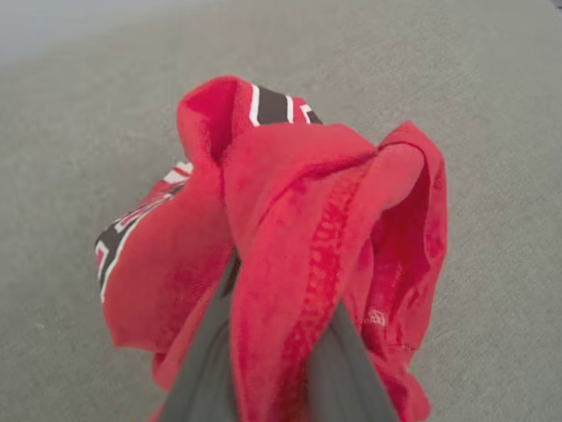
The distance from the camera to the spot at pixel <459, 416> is 0.247 meters.
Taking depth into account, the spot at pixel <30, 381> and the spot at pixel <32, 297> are 0.045 meters apart.
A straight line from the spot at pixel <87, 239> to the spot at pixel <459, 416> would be 0.264 meters long.
